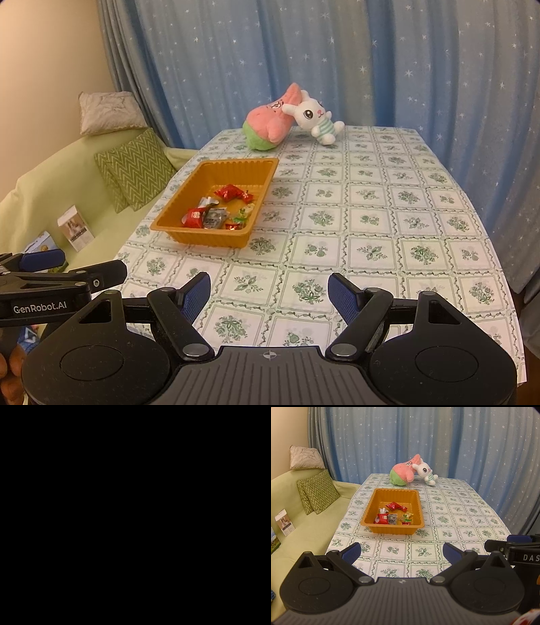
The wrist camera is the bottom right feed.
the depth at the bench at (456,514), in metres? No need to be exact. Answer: 0.57 metres
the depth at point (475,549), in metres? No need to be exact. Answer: 0.40 metres
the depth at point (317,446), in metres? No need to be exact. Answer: 1.12 metres
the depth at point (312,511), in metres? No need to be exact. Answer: 1.06 metres
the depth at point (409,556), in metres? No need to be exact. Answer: 0.38 metres
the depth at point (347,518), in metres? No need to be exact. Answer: 0.51 metres
